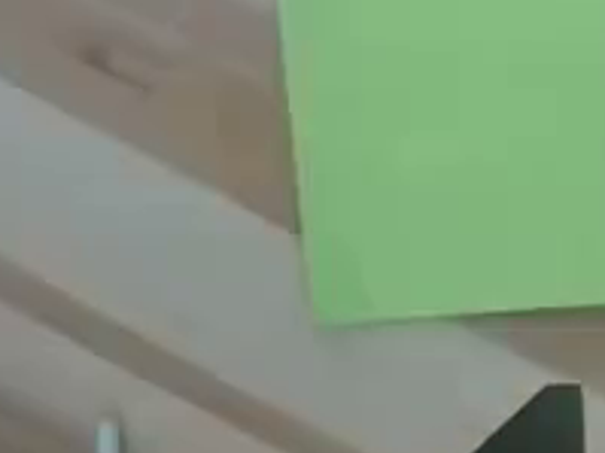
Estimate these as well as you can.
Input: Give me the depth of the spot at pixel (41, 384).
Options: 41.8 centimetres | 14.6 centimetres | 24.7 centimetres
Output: 24.7 centimetres
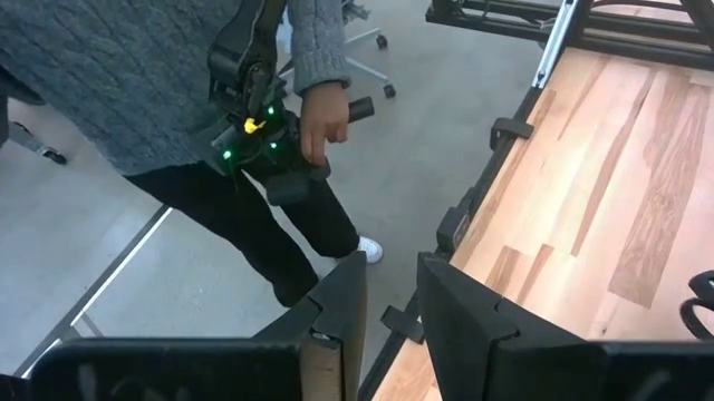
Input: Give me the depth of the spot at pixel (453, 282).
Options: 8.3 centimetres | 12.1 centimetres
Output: 8.3 centimetres
